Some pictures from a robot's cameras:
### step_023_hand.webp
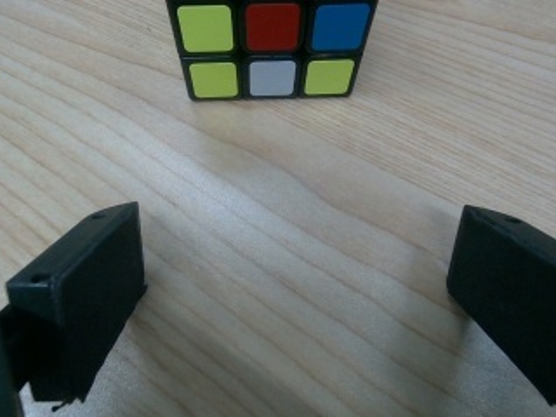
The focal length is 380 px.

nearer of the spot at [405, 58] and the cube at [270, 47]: cube at [270, 47]
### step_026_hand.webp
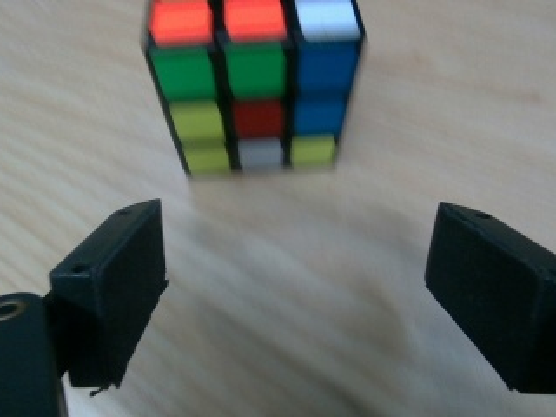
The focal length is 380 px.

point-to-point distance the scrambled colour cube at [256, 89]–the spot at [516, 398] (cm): 11.0
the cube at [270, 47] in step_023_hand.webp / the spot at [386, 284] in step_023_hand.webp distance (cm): 7.6
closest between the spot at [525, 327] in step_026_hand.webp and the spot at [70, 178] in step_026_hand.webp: spot at [525, 327] in step_026_hand.webp
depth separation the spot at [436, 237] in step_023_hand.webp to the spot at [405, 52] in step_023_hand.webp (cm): 3.5
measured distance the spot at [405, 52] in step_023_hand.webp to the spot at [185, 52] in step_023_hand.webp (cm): 8.2
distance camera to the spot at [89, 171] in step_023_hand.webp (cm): 11.4
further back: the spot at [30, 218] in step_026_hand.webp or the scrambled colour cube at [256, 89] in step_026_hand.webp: spot at [30, 218] in step_026_hand.webp
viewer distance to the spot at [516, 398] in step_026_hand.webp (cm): 10.4
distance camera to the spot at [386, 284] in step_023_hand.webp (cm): 10.1
